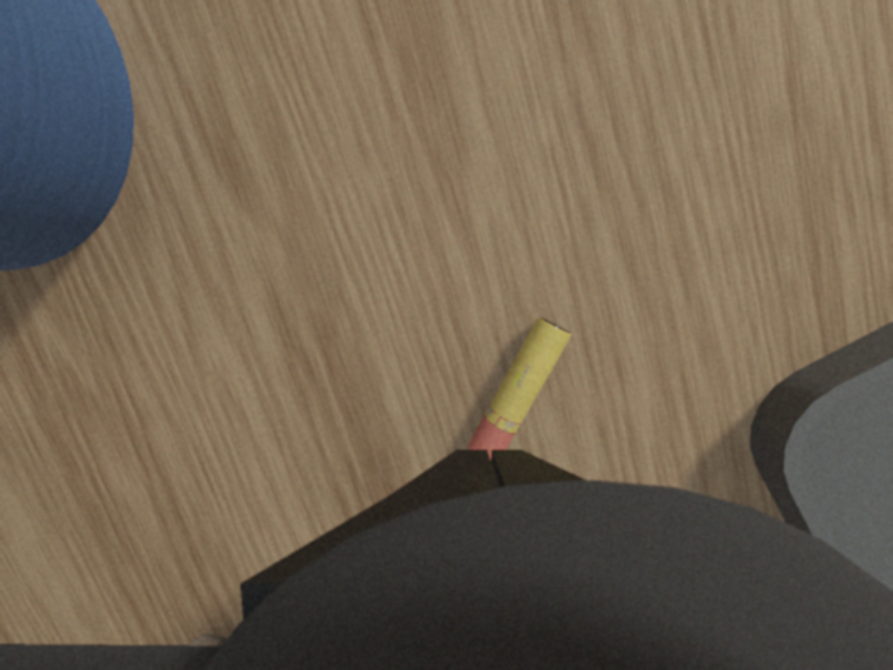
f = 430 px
how far away is the spot at (473, 49) from the camera in this shot
It's about 113 millimetres away.
left/right + up/down from the gripper axis to the battery
11 millimetres right and 13 millimetres up should do it.
What depth would a depth sensor at the camera report for the battery?
119 millimetres or so.
how should the end effector move to reach the spot at (468, 138), relative to itself
To get to the spot at (468, 138): 4 millimetres left, 80 millimetres up and 32 millimetres forward.
